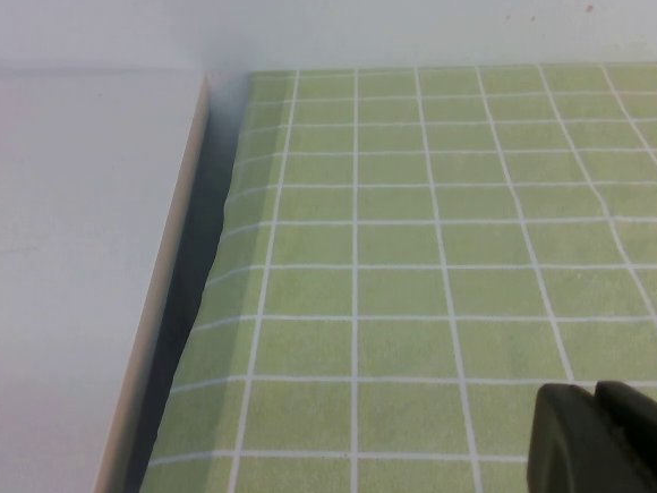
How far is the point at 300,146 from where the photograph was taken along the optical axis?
0.494 meters

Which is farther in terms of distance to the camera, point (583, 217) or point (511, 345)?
point (583, 217)

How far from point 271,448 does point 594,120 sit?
35.1cm

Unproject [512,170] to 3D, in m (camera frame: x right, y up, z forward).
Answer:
(0.122, 0.050, 0.454)

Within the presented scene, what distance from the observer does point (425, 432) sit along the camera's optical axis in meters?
0.294

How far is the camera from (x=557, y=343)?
1.085 ft

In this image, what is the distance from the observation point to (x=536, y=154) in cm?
46.8

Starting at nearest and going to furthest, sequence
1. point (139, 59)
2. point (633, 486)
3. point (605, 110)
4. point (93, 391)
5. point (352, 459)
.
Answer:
point (633, 486)
point (352, 459)
point (93, 391)
point (605, 110)
point (139, 59)

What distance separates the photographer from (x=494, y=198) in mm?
429

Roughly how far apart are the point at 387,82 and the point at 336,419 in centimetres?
34.6

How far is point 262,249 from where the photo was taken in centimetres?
40.0

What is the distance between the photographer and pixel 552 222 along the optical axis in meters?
0.406

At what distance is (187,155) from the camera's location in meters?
0.504

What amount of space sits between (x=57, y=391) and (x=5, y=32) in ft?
1.325

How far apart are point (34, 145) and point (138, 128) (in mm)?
78

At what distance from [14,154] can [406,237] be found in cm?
30.7

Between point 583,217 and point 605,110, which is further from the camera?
point 605,110

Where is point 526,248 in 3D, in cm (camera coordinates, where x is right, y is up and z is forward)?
(11.2, -0.1, 38.9)

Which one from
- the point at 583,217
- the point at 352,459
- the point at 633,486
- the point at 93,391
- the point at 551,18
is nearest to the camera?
the point at 633,486

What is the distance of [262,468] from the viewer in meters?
0.283

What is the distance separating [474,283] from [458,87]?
0.787 feet

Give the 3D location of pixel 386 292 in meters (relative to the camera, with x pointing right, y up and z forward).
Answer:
(0.031, -0.025, 0.365)

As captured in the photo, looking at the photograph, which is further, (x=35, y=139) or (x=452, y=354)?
(x=35, y=139)
